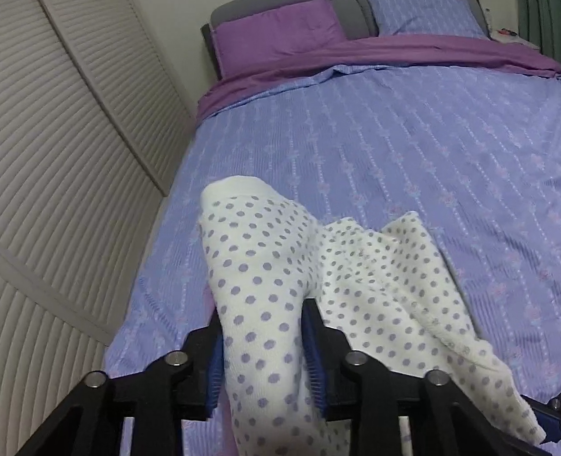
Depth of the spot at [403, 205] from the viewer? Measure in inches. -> 15.9in
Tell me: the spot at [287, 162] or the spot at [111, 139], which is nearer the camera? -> The spot at [287, 162]
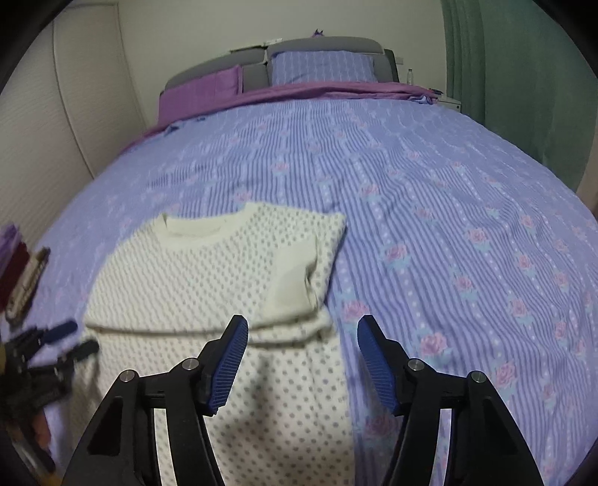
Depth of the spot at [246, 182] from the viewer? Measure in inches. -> 11.2in
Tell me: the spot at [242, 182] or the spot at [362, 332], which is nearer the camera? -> The spot at [362, 332]
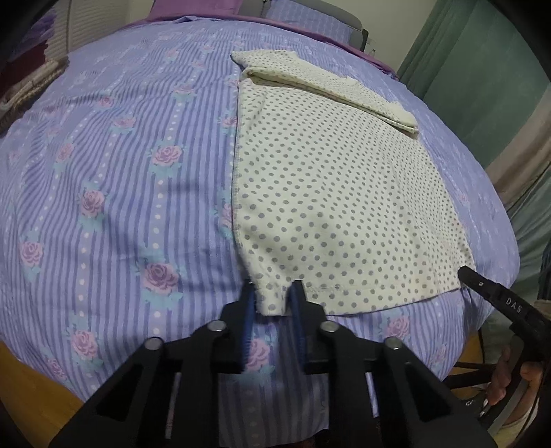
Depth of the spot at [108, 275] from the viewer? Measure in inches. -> 3.4in
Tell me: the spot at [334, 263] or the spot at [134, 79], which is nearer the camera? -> The spot at [334, 263]
